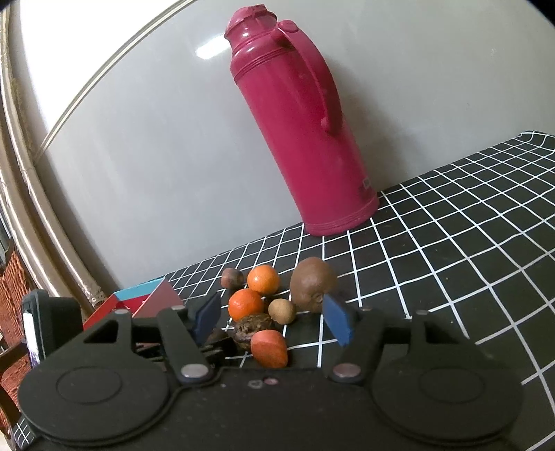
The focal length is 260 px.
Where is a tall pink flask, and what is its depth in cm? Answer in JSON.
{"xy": [284, 78], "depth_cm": 29.7}
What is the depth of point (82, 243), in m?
0.665
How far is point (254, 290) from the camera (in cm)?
28.6
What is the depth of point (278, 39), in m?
0.265
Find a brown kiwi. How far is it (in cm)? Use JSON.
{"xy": [313, 279], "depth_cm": 22.9}
